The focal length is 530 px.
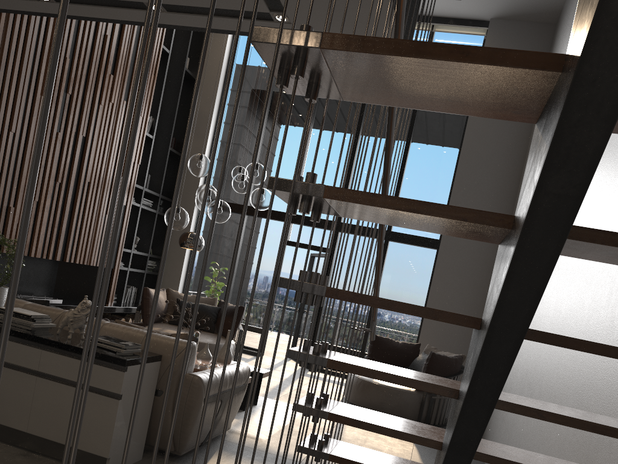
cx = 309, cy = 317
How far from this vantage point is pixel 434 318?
4.52 feet

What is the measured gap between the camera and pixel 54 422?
3.15 m

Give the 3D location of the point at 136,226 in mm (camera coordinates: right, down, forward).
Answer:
(-2773, -1467, 8502)

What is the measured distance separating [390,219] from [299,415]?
4.40m

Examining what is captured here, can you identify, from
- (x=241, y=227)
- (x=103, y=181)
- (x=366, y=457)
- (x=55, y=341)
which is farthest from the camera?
(x=103, y=181)

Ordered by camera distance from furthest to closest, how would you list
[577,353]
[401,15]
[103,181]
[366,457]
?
[103,181] → [577,353] → [366,457] → [401,15]

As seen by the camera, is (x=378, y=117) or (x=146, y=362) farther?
(x=378, y=117)

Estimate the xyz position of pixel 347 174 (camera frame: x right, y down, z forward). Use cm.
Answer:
(65, -240, 884)

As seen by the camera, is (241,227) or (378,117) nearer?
(241,227)

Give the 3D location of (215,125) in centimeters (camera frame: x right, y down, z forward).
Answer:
(-166, -343, 941)

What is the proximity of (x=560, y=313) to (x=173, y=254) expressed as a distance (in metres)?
7.34

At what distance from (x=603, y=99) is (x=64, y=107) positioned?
6855mm

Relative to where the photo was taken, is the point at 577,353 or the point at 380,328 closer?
the point at 577,353

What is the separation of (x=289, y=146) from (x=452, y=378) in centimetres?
506

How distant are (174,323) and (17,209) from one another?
2455mm

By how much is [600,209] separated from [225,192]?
7.41 metres

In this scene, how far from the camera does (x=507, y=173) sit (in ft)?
26.5

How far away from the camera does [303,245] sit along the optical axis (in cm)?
902

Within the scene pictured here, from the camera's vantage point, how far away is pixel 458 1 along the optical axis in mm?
7875

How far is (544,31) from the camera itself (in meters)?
7.96

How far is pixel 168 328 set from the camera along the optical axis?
276 inches

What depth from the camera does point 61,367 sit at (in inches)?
123

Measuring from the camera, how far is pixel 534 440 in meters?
3.32
